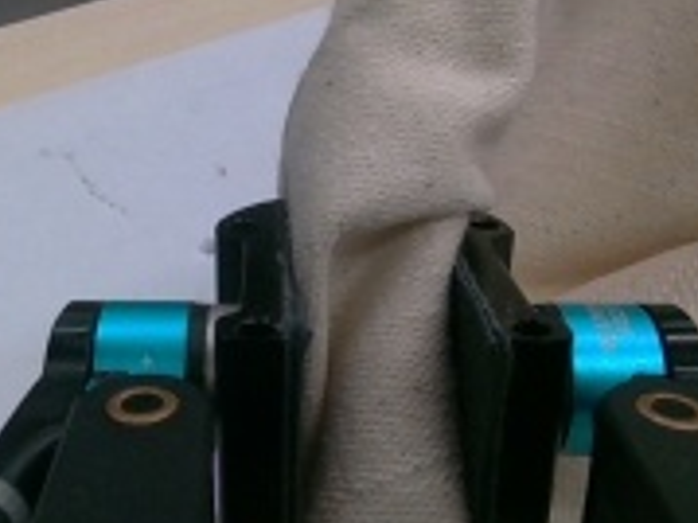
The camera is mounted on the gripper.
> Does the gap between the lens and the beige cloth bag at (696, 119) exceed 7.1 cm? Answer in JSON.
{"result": true}
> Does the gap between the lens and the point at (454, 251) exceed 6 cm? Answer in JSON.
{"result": true}
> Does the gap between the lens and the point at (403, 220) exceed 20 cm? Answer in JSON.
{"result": false}
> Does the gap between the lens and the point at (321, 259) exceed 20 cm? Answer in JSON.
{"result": false}
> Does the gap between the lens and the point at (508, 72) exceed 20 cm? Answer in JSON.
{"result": false}
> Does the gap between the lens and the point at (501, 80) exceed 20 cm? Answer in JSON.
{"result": false}
